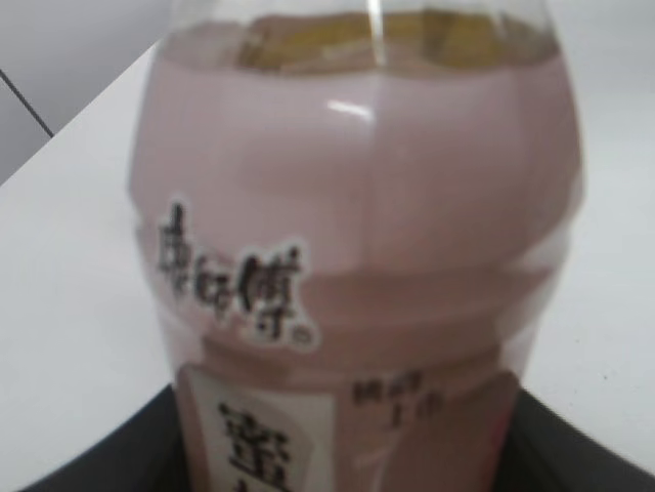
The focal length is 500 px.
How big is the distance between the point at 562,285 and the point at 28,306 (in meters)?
0.285

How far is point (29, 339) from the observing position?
274mm

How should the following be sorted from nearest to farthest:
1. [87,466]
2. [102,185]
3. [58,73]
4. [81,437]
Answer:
[87,466] < [81,437] < [102,185] < [58,73]

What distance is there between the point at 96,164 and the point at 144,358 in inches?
7.89

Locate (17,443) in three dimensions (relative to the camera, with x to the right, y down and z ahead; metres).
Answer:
(-0.141, 0.097, 0.231)

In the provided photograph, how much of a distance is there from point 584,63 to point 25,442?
1.244ft

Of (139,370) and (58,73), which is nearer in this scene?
(139,370)

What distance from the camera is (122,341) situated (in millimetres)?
259

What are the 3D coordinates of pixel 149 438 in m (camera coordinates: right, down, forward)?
(-0.028, 0.032, 0.079)

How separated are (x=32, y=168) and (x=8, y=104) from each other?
0.130m

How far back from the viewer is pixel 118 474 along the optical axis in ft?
0.228

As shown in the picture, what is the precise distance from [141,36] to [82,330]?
43.8cm

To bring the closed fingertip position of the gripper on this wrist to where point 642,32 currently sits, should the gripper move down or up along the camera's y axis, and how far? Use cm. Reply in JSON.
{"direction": "up", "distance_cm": 16.5}

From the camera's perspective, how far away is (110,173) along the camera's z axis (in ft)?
1.233

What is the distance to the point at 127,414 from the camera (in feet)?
0.748

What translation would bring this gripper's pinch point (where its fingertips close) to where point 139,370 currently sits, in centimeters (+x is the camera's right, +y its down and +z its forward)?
(-9.3, 3.3, 12.4)

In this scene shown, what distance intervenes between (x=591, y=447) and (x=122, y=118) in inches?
17.09

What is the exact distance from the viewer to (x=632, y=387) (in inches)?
7.44

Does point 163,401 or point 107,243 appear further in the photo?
point 107,243

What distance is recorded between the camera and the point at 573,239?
0.792 feet

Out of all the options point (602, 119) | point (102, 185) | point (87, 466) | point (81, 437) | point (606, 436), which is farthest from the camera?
point (102, 185)

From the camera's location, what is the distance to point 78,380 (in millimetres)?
248

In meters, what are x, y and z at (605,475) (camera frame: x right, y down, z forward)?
(0.038, 0.034, 0.069)

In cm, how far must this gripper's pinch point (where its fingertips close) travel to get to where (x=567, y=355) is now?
12.6

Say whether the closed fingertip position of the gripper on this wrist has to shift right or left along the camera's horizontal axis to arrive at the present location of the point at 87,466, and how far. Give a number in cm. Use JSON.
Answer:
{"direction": "left", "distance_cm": 3.6}

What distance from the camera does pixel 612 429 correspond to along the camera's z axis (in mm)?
178

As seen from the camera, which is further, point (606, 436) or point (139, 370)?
point (139, 370)
